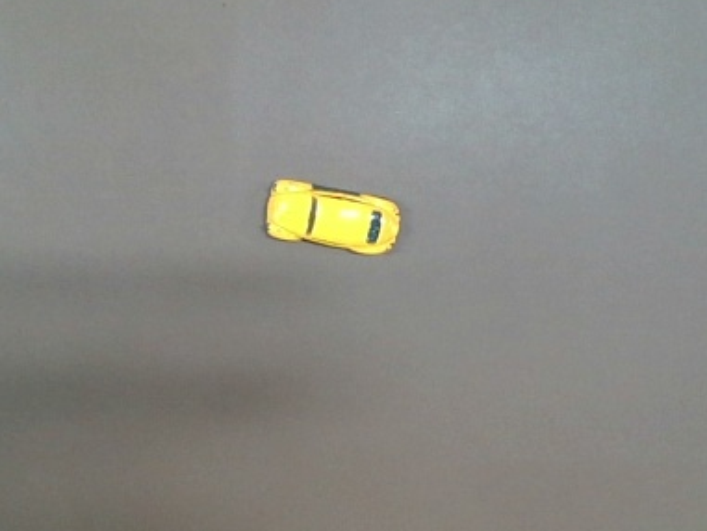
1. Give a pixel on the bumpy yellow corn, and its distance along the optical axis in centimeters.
no bumpy yellow corn in view
2. Where in the image do you see the small car, and how far from the camera (in centimeters)?
column 333, row 218, 57.2 centimetres
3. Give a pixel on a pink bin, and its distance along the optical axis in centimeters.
no pink bin in view
4. What's the distance from my viewpoint to point column 321, row 112 in centimeters?
58.0 centimetres
5. Where along the depth axis is point column 366, row 216, counting from the camera in centimeters?
57.3 centimetres
